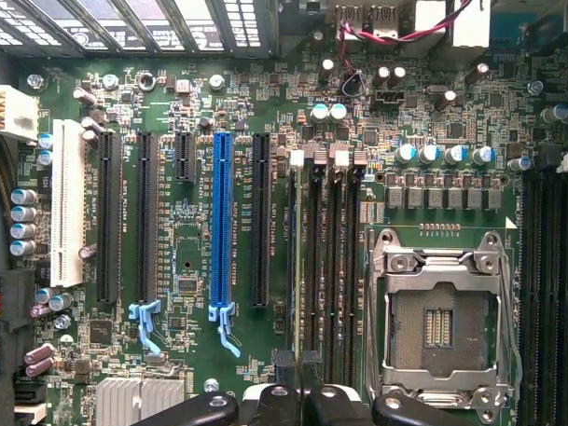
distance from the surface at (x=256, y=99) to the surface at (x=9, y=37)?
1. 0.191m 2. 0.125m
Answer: 2. 0.125m
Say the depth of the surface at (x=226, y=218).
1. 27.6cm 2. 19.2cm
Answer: 2. 19.2cm
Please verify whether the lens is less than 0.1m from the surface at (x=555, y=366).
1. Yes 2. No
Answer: 2. No
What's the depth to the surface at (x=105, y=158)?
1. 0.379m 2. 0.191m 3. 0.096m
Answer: 2. 0.191m
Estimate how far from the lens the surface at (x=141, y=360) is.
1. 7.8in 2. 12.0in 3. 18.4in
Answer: 1. 7.8in
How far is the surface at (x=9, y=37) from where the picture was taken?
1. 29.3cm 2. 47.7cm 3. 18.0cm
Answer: 3. 18.0cm
